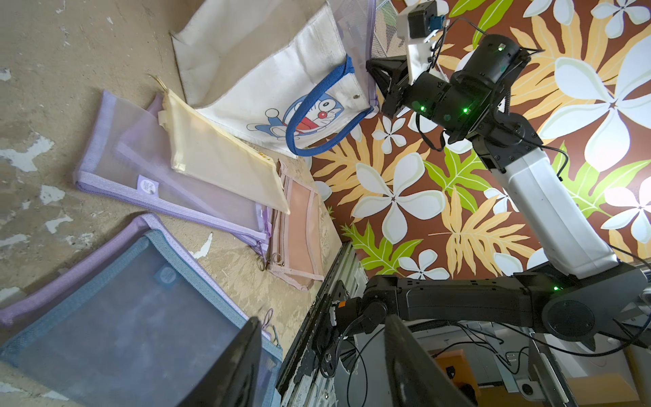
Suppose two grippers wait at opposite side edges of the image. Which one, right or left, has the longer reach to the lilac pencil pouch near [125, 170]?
right
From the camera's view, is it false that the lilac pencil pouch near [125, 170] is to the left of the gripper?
no
